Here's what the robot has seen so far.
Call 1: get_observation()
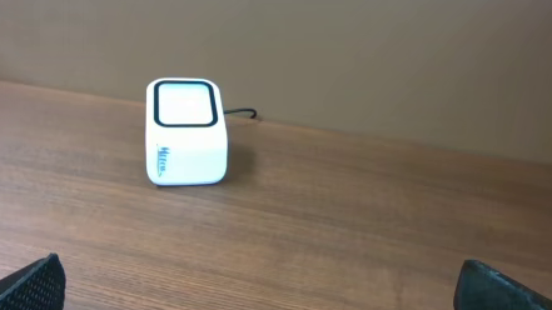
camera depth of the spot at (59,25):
0.617 m.
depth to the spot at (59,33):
0.623 m.
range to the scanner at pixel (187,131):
0.443 m.
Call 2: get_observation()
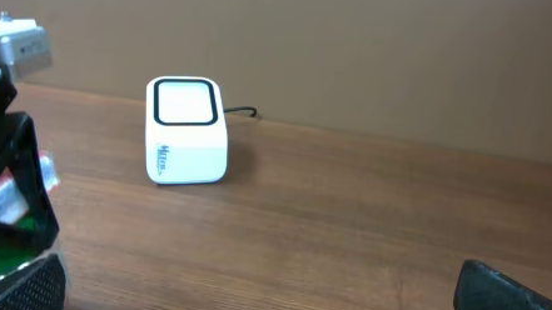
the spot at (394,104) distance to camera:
0.602 m.
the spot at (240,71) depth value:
0.612 m.
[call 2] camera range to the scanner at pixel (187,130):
0.443 m.
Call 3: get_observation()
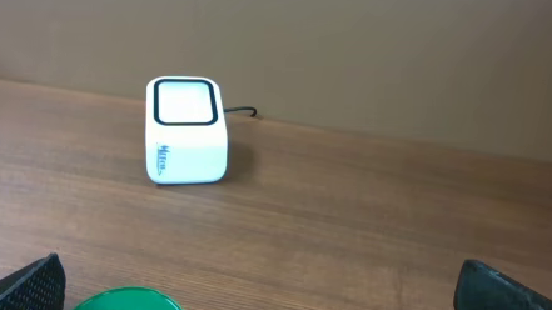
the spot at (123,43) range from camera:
0.616 m.
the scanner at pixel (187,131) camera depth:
0.442 m.
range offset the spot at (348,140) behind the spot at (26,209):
0.212 m.
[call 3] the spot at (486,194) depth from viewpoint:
0.512 m.
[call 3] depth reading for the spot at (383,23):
0.549 m.
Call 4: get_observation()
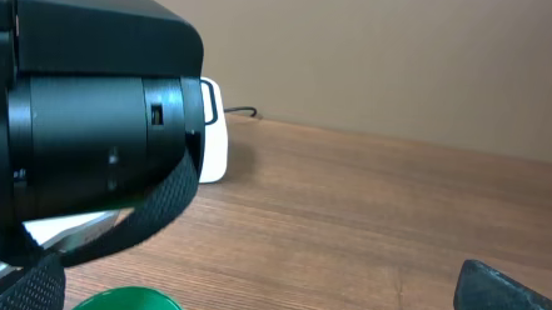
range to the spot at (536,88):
0.561 m.
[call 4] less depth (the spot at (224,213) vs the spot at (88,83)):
The spot at (88,83).
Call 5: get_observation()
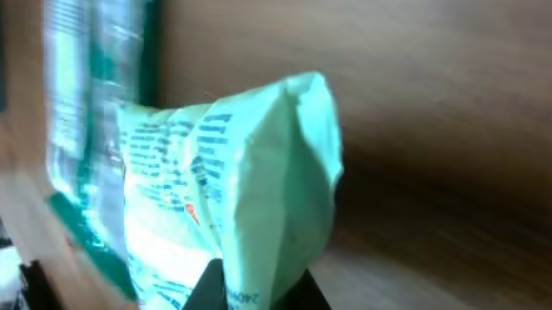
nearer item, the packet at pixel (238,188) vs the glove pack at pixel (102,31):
The packet.
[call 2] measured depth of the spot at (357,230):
0.420 m.
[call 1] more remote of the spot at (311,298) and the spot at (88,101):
The spot at (88,101).
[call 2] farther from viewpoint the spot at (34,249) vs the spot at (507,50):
The spot at (507,50).
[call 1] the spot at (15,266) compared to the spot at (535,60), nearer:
The spot at (15,266).
